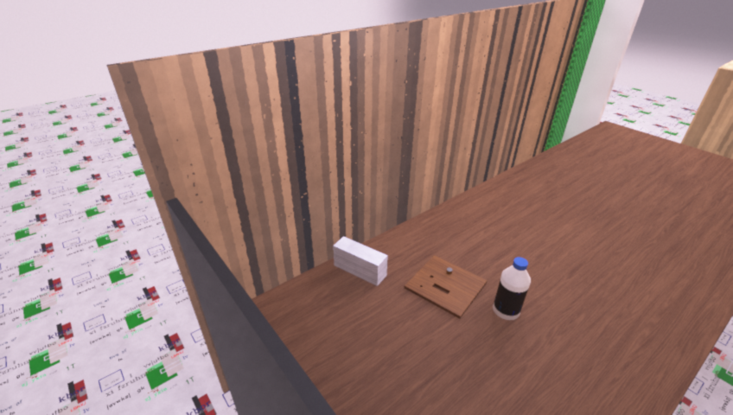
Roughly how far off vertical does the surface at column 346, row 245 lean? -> 89 deg.
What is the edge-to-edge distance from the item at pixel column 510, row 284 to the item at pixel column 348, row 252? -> 278 millimeters.
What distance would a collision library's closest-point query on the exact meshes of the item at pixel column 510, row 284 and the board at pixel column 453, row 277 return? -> 44 millimeters.
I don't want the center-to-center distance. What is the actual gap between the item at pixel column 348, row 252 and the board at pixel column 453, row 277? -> 61 millimeters.
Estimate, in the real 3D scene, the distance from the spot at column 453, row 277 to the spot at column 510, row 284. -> 185 millimeters.
